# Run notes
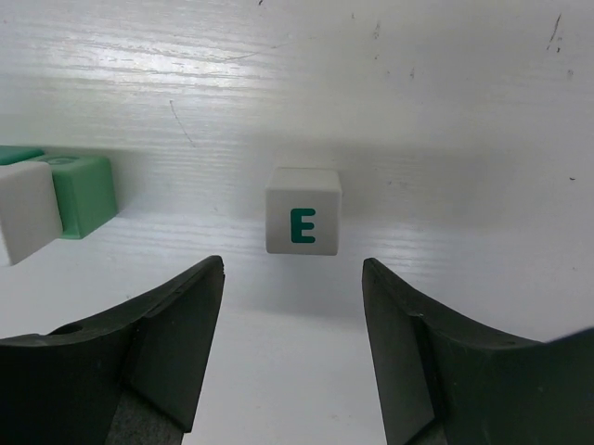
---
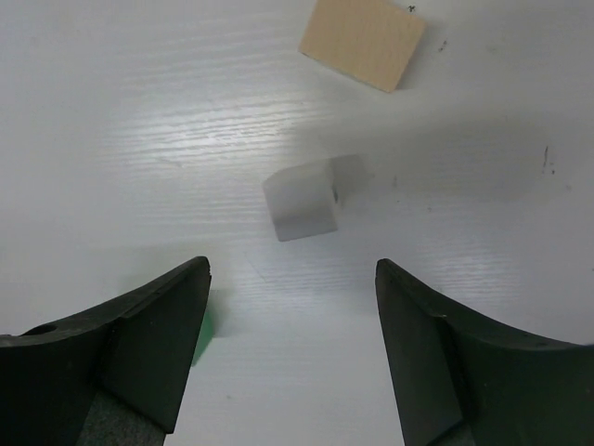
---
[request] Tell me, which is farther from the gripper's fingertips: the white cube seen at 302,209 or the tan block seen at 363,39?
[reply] the tan block
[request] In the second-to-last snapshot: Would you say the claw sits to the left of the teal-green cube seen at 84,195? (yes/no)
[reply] no
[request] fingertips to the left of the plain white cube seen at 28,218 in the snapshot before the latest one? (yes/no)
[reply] no
